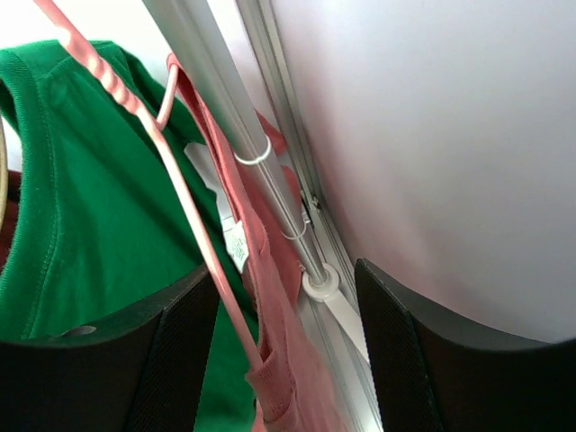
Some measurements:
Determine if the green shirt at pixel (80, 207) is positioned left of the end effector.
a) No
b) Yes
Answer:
b)
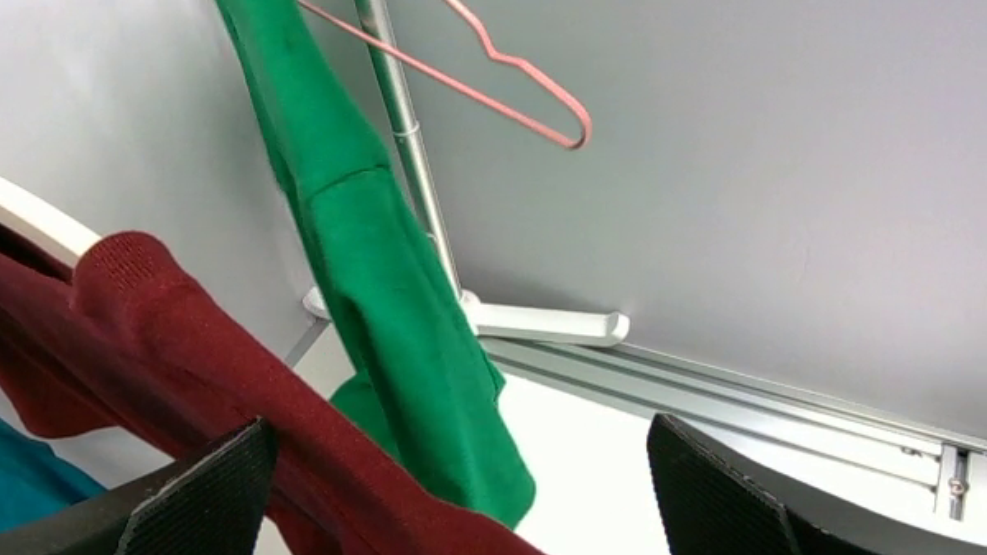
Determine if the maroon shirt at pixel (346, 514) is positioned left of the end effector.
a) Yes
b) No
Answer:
a)
